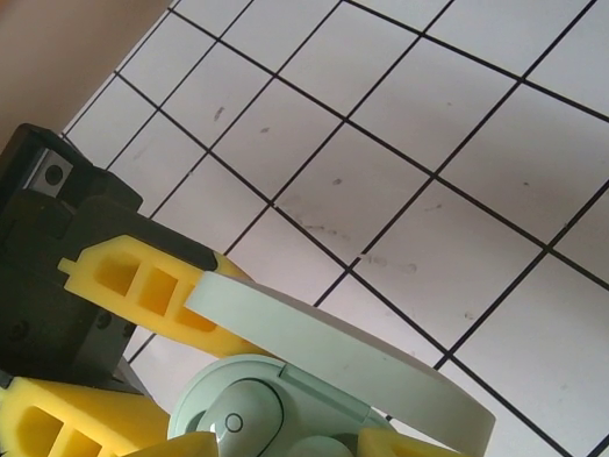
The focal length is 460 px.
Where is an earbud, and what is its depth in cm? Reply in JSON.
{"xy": [246, 415], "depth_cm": 9.7}
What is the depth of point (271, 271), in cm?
39.6
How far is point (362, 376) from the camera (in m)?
0.079
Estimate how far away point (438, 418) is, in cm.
7.7
